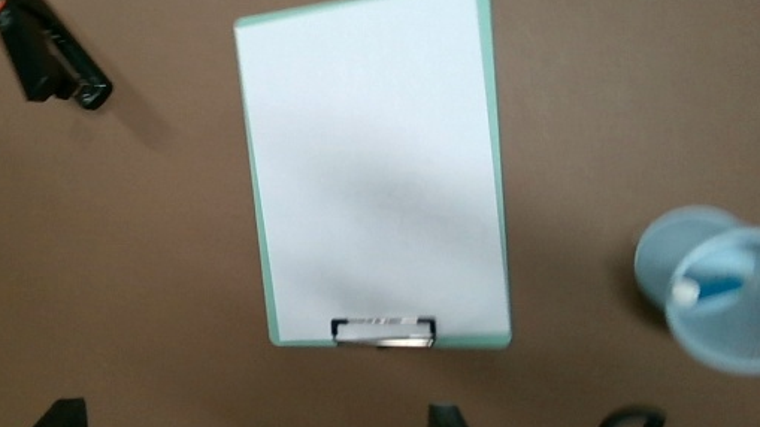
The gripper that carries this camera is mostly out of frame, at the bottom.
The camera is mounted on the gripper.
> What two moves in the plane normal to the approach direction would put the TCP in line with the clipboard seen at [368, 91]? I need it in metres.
right: 0.072, up: 0.120
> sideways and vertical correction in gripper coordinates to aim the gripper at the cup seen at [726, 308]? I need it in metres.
right: 0.338, down: 0.049
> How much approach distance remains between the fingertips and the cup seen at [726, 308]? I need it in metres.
0.265
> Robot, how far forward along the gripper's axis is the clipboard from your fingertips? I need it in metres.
0.354
